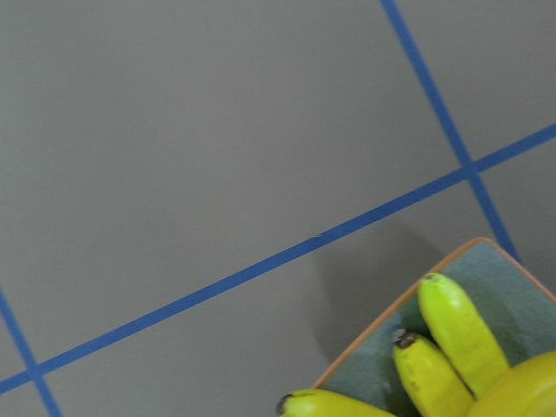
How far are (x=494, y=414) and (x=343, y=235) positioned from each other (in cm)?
16.6

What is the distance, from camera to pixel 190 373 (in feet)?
1.39

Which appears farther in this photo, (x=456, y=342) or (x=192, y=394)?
(x=192, y=394)

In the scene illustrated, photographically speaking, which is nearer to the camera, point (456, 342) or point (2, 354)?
point (456, 342)

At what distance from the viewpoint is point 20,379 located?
427 mm

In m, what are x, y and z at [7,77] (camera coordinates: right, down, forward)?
(-0.228, -0.110, 0.416)

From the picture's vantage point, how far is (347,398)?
0.34 meters

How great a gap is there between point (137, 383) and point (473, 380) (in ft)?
0.88

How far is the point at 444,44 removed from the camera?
0.41 m

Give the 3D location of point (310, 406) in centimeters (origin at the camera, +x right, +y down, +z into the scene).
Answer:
(2.1, 13.0, 33.0)

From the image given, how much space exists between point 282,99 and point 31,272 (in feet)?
0.84

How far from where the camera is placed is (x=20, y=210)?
42.1cm

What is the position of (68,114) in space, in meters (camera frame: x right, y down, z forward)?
(-0.175, -0.079, 0.416)

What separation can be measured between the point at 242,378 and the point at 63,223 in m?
0.20

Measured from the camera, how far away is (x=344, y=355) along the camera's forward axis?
0.36 meters

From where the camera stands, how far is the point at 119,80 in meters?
0.41

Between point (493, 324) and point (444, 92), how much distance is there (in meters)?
0.18

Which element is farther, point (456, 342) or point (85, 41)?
point (85, 41)

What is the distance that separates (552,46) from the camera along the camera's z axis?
0.41 meters

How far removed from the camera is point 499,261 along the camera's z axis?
1.160 feet

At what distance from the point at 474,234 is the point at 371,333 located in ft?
0.42
